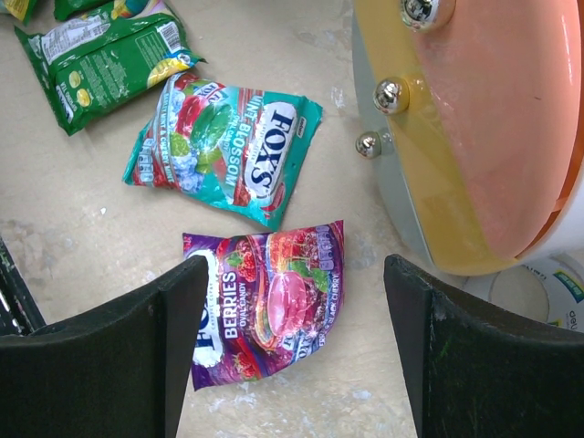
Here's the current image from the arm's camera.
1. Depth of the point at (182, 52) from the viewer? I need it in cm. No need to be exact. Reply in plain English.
In camera coordinates, the point at (182, 52) has a depth of 35 centimeters.
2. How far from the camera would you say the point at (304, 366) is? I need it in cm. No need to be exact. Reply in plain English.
Measured from the camera, the point at (304, 366) is 32 centimeters away.
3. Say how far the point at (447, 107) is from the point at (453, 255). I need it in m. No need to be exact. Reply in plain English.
The distance of the point at (447, 107) from the point at (453, 255) is about 0.09 meters.
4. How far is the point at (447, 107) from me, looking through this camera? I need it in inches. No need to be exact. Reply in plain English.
From the lens, the point at (447, 107) is about 6 inches away.
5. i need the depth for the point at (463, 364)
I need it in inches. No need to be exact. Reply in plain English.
The z-distance from the camera to the point at (463, 364) is 3 inches.
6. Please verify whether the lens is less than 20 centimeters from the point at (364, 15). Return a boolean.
false
